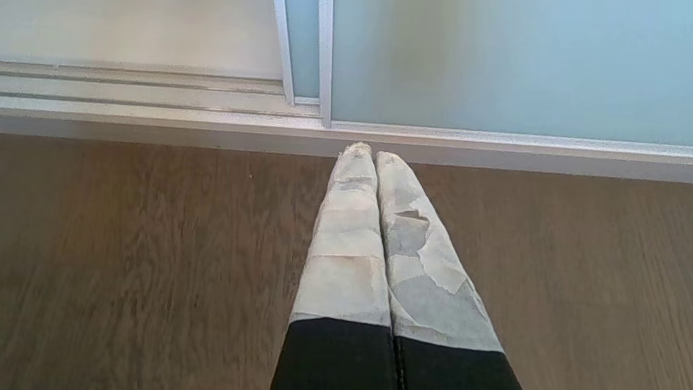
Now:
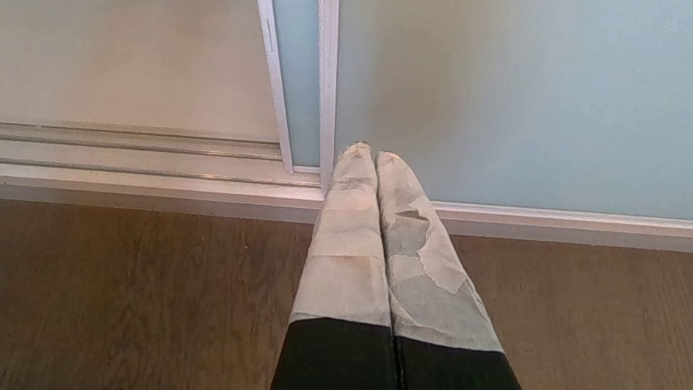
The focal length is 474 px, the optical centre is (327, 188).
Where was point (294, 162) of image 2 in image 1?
[296, 96]
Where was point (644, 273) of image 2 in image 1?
[621, 199]
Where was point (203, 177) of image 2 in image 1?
[210, 109]
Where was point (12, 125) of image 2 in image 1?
[31, 64]
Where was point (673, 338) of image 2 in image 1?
[647, 255]
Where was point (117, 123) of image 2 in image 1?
[129, 61]
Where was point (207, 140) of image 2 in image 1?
[213, 76]
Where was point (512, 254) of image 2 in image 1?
[498, 182]
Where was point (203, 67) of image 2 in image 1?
[209, 12]
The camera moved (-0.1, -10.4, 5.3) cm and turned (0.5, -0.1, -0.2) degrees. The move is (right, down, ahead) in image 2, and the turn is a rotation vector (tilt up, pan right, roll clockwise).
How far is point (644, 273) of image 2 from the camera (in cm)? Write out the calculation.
Same point in image 1: (621, 199)
Lens distortion: small
Without the rotation = (621, 199) rotated by (-0.5, 0.1, 0.2) degrees = (622, 204)
Shift in y = 204 - 273 = -69 px
Pixels from centre = 204 - 188 = 16 px
Depth = (focal length · move down - pixels from centre · move ahead) / shift = (474 · (-10.4) - 16 · 5.3) / (-69) = (-4929.6 - 84.8) / (-69) = -5014.4 / (-69) = 72.7 cm
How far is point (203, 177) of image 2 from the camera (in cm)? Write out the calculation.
Same point in image 1: (210, 109)
Lens distortion: small
Without the rotation = (210, 109) rotated by (-0.5, 0.1, 0.2) degrees = (211, 113)
Shift in y = 113 - 177 = -64 px
Pixels from centre = 113 - 188 = -75 px
Depth = (focal length · move down - pixels from centre · move ahead) / shift = (474 · (-10.4) - (-75) · 5.3) / (-64) = (-4929.6 - (-397.5)) / (-64) = -4532.1 / (-64) = 70.8 cm
